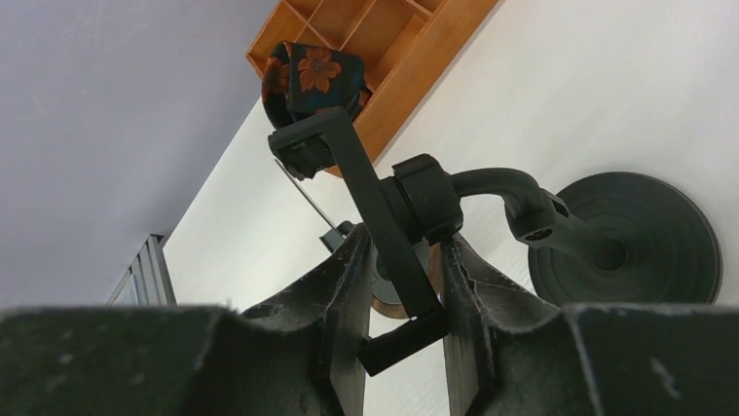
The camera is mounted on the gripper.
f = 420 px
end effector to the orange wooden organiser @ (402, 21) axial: 33.1 cm.
